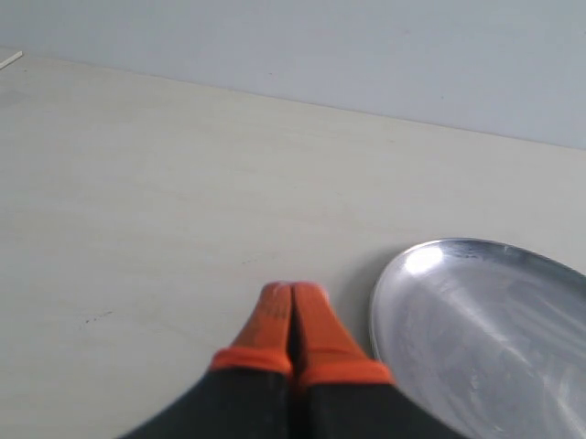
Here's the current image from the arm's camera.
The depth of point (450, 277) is 0.404 m.
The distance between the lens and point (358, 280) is 0.386 m.
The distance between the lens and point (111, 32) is 0.620 m.
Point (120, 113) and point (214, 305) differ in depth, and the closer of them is point (214, 305).
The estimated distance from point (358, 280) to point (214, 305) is 0.125 m.
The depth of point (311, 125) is 0.617 m.
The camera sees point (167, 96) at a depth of 0.614 m.
